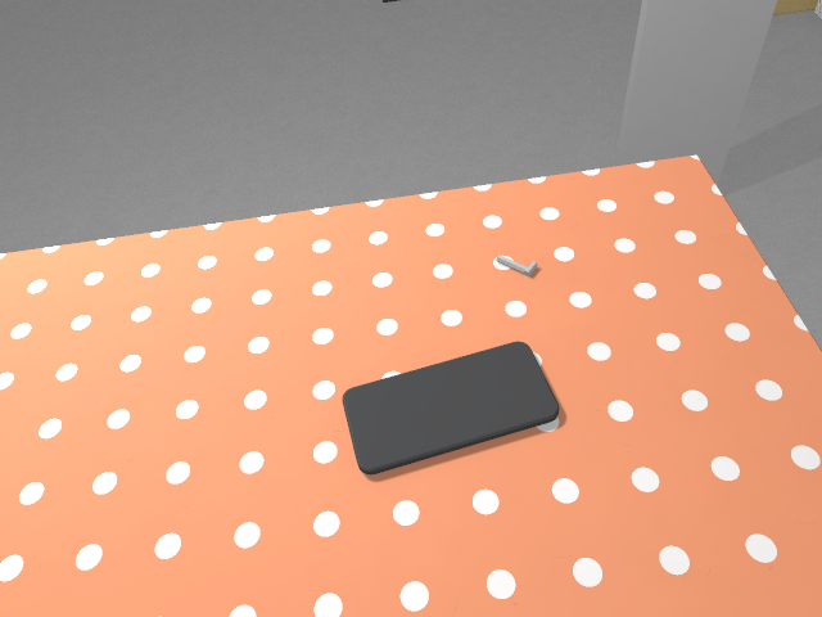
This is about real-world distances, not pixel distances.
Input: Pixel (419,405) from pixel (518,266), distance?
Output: 161 millimeters
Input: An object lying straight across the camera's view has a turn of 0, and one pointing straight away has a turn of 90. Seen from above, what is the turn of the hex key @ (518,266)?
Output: 37°
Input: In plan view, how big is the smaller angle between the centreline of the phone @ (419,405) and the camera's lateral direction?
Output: 15°
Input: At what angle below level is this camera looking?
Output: 49°
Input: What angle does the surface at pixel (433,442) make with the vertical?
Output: 88°
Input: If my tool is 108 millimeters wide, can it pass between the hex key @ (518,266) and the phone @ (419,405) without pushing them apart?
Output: no
